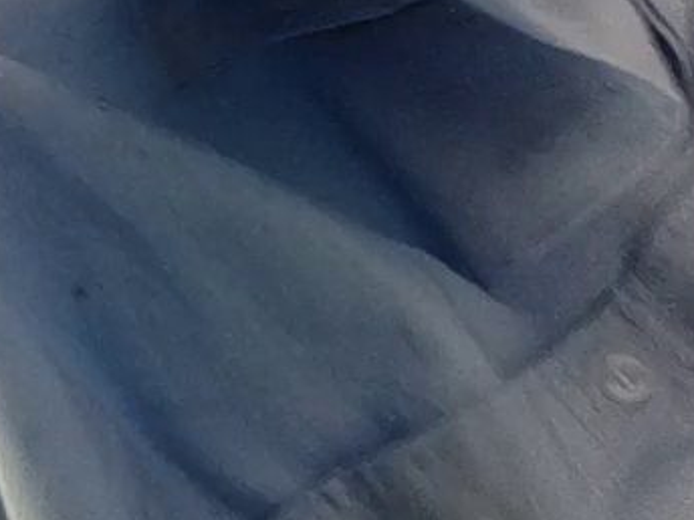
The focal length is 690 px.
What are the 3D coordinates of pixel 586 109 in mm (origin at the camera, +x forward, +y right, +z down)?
(165, 61, -37)

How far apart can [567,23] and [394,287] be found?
0.083 metres

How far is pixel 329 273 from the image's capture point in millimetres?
149

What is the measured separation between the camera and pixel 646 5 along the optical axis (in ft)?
0.522

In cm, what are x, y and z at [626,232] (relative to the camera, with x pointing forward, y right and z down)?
(16.0, 6.8, -0.6)

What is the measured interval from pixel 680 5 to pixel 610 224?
0.059 metres

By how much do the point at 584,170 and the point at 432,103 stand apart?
46 millimetres

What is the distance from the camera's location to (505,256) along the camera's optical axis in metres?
0.172

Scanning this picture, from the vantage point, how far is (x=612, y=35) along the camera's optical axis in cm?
16.2

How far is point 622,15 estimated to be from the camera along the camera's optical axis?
0.530ft

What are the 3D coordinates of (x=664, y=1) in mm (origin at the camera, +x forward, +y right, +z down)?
(156, 82, -64)

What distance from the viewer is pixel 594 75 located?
16.4cm

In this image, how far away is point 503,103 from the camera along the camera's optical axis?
0.178 meters

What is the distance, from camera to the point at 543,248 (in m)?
0.169

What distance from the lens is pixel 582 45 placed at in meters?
0.165
